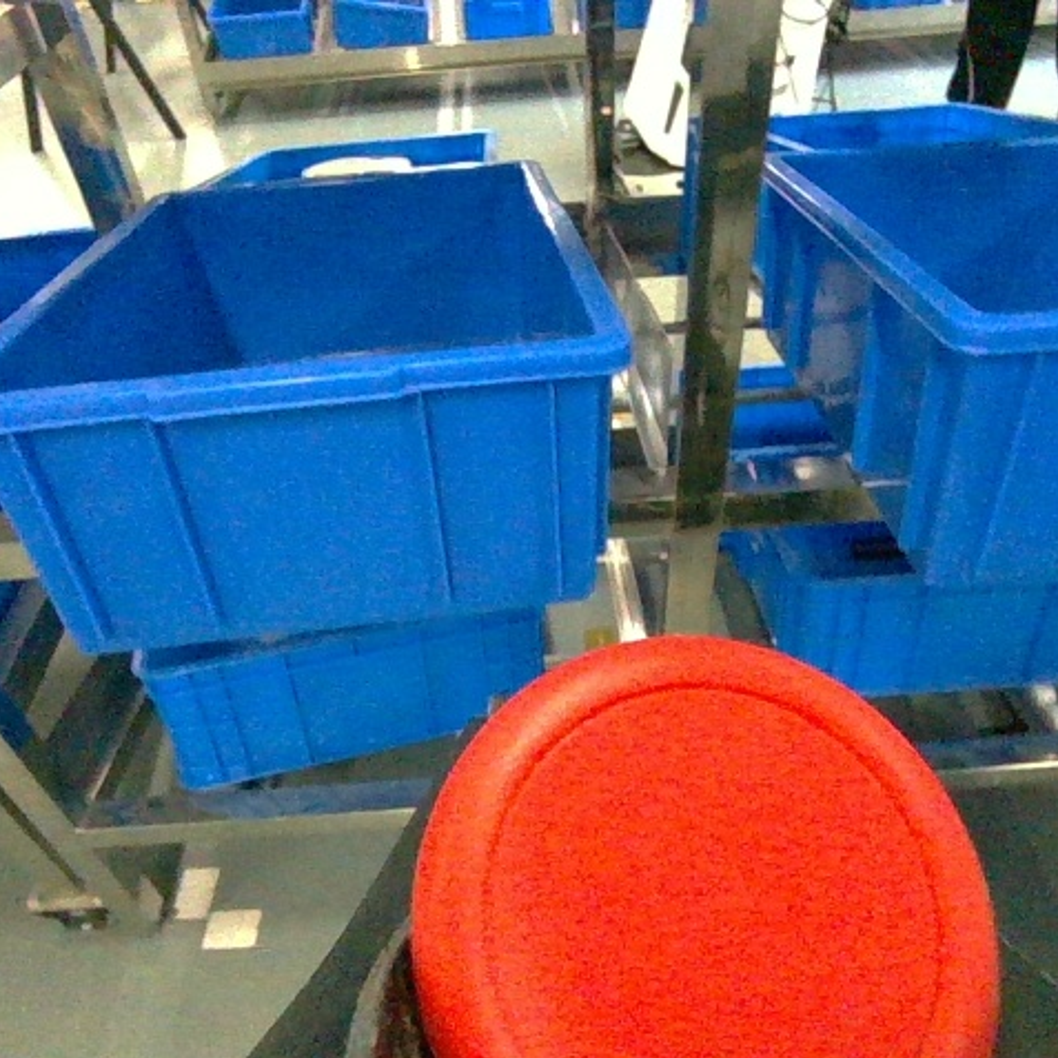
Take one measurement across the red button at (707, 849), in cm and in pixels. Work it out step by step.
True span ≈ 4.1 cm
Edge pixels: (420, 849), (974, 849)
Apparent span = 974 − 420 = 554 px
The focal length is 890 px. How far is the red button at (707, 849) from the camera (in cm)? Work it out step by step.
Depth = focal length × true span ÷ apparent span = 890 × 4.1 ÷ 554 = 6.6 cm
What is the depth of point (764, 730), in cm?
6.8
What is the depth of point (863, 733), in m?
0.068
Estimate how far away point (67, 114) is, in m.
1.117
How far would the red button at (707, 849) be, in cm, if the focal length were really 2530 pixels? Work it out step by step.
Depth = focal length × true span ÷ apparent span = 2530 × 4.1 ÷ 554 = 18.7 cm
